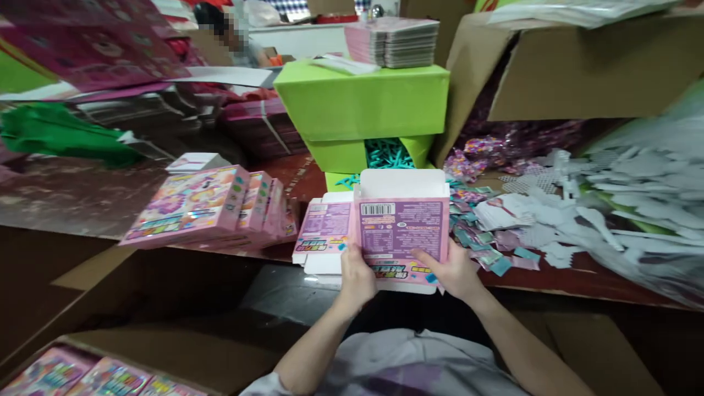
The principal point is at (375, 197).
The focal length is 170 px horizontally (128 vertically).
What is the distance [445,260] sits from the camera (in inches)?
9.90

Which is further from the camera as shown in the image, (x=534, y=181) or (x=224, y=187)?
(x=534, y=181)

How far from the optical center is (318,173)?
697mm

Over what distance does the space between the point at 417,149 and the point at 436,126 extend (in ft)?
0.305

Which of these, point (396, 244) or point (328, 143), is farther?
point (328, 143)

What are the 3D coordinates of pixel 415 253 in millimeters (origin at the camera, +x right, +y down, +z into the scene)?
(57, 106, 250)

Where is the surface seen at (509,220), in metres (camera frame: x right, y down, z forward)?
(0.348, 0.080, 0.453)

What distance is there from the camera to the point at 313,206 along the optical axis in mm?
486

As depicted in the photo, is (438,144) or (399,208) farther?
(438,144)

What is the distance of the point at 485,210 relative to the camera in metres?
0.483

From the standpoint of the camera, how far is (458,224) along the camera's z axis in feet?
1.625

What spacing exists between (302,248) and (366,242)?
0.228 m

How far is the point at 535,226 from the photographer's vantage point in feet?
1.566

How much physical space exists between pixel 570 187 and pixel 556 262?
0.317 metres

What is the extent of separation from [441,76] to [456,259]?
539 millimetres

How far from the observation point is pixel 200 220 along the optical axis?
0.892 ft

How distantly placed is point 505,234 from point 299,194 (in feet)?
2.180

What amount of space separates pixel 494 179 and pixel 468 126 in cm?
24.6

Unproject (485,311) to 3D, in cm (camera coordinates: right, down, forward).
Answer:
(13.9, 19.1, 22.1)

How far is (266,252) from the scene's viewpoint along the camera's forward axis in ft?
2.617

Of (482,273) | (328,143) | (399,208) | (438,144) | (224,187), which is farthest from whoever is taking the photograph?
(438,144)

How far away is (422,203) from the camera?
239 mm

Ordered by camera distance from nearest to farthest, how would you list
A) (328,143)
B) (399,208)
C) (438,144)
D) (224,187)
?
(399,208) → (224,187) → (328,143) → (438,144)
